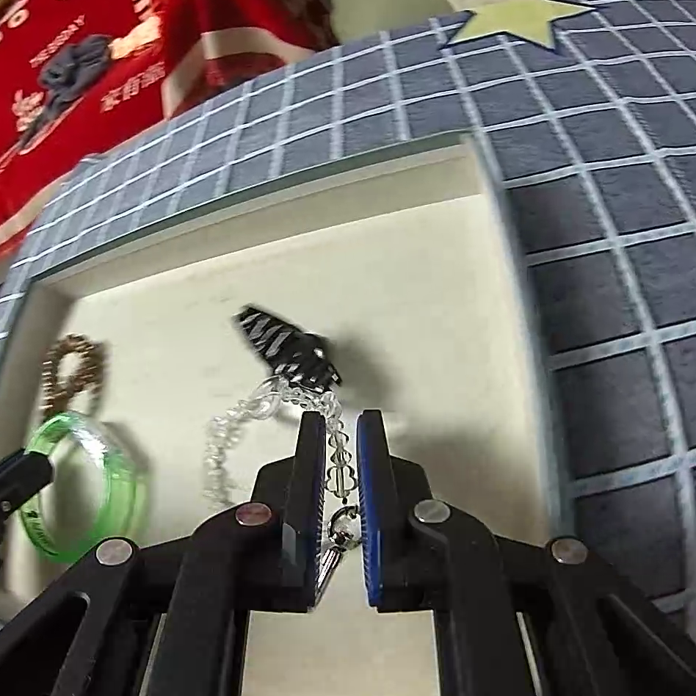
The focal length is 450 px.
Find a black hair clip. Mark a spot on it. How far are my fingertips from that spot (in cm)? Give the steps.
Where the fingertips would meet: pixel (339, 437), depth ≈ 12.9 cm
Black hair clip: pixel (287, 348), depth ≈ 15.8 cm
Ahead = object depth − fingertip depth = 15.8 − 12.9 = 2.9 cm
Right of the fingertips ≈ -1.8 cm
Down from the fingertips ≈ -2.4 cm
Total distance = √(ahead² + right² + down²) = √(2.9² + (-1.8)² + (-2.4)²) = 4.2 cm
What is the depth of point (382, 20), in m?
0.477
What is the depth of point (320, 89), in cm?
29.1
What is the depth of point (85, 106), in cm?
94.1
